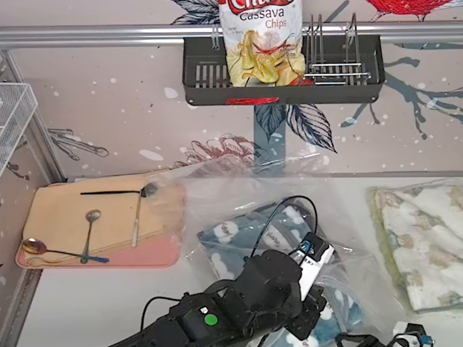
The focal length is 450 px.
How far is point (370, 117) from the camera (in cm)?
116.9
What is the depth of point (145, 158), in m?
1.236
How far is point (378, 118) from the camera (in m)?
1.184
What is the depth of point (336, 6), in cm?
95.6
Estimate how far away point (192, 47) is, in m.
0.941
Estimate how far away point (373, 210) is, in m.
1.127
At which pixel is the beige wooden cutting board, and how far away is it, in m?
(134, 206), 1.170 m
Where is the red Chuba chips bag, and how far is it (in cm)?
(262, 11), 82.9 cm
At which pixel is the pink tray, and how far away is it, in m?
(160, 249), 1.082 m
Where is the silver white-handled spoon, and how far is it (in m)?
(134, 242), 1.086 m
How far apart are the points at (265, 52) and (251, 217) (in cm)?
36.3
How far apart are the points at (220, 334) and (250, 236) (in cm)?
48.2
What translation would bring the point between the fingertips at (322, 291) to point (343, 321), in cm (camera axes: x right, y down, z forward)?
6.1, 7.9, 12.6
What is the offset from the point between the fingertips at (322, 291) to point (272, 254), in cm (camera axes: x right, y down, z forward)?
-8.9, -7.5, -16.8
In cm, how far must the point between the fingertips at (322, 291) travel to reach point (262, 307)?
20.8
